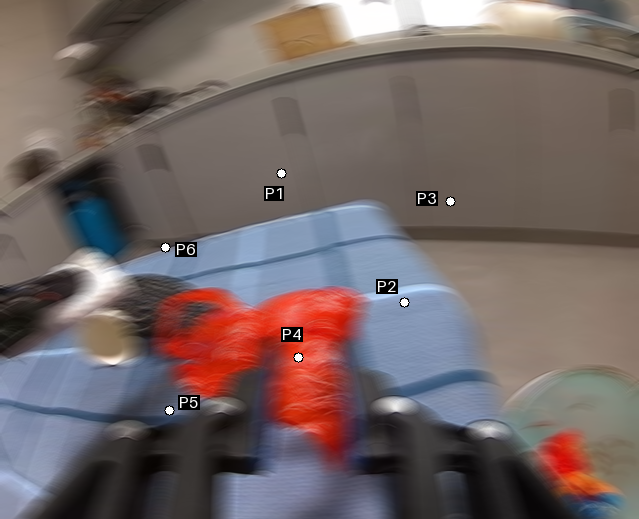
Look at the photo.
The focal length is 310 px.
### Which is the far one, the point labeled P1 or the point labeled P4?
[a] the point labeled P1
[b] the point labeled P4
a

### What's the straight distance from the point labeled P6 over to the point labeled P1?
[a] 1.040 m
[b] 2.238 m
a

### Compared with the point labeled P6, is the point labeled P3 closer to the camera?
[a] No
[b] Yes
b

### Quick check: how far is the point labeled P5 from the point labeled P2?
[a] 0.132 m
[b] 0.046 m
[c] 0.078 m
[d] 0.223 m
d

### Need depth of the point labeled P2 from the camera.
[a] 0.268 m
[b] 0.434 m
a

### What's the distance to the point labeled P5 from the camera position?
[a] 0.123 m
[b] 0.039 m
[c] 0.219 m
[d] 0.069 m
c

